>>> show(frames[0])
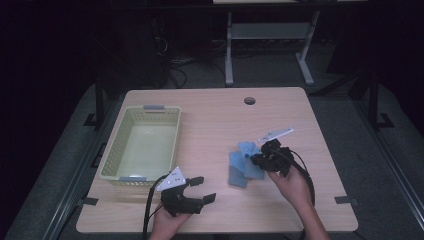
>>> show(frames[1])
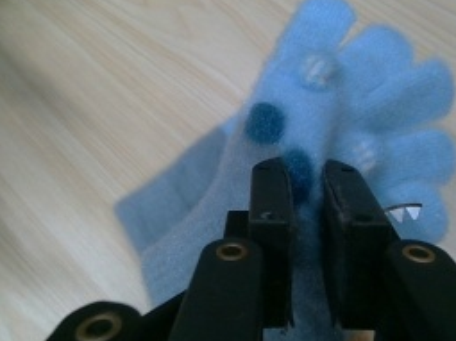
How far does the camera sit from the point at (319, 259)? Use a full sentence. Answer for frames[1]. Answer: From the lens, the point at (319, 259) is about 87 mm away.
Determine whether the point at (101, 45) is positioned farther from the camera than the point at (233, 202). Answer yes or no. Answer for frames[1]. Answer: Yes.
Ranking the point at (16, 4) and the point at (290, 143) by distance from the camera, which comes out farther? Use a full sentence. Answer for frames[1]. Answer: Ranking the point at (16, 4) and the point at (290, 143) by depth, the farther comes out as the point at (16, 4).
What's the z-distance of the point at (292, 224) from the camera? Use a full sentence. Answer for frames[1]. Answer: The distance from the camera to the point at (292, 224) is 72 mm.
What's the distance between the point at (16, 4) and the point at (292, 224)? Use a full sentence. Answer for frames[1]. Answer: The straight-line distance between the point at (16, 4) and the point at (292, 224) is 274 mm.
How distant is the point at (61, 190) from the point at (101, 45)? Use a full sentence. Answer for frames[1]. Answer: Taking depth into account, the point at (101, 45) and the point at (61, 190) are 94 mm apart.
